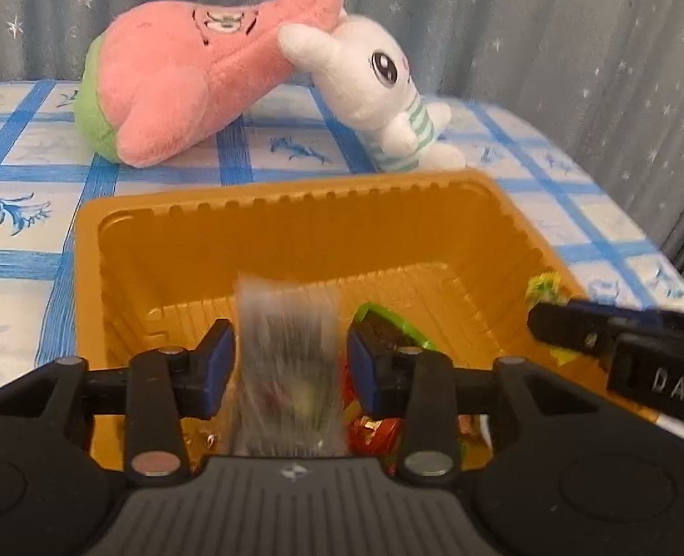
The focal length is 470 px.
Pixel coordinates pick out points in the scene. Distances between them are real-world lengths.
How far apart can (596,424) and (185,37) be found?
357 millimetres

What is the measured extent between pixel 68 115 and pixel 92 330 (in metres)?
0.349

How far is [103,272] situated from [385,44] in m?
0.279

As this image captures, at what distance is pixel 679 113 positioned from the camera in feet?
2.709

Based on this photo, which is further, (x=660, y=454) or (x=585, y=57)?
(x=585, y=57)

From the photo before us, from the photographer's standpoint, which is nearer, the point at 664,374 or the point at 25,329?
the point at 664,374

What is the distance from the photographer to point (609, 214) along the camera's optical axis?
47.9 centimetres

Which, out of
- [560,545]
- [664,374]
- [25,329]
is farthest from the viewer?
[25,329]

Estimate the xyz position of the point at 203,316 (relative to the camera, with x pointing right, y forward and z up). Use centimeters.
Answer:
(-8.0, 26.5, -2.4)

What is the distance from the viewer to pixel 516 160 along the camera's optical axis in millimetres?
526

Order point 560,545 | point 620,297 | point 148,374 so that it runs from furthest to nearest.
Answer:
point 620,297 → point 148,374 → point 560,545

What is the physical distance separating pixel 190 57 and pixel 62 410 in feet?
1.015

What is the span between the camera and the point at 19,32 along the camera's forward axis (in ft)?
1.365

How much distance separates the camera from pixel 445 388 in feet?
0.294

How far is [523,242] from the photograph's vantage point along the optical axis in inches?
11.36

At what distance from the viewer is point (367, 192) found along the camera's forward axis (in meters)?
0.279

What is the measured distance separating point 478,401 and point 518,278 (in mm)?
216

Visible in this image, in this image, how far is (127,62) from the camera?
0.962 ft

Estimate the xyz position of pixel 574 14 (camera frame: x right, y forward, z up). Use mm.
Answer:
(405, 617, 419)

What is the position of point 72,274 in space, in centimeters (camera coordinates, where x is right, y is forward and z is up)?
(-17.3, 26.5, -0.2)

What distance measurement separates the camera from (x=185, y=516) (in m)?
0.052

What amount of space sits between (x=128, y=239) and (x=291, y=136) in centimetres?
26.4
